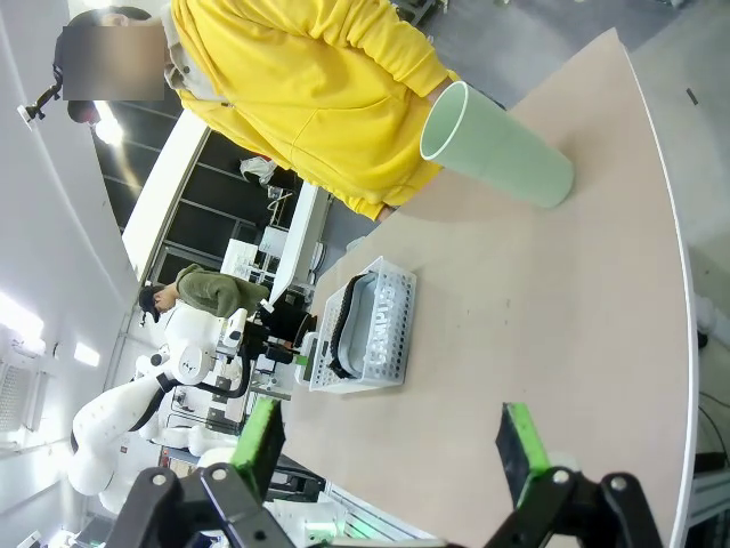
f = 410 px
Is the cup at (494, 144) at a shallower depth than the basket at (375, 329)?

yep

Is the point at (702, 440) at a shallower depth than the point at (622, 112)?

nope

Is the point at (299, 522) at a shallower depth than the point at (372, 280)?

nope

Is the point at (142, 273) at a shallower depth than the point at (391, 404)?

nope

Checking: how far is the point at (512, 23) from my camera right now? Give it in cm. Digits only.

227.7

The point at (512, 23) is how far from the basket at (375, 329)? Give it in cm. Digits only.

264.7

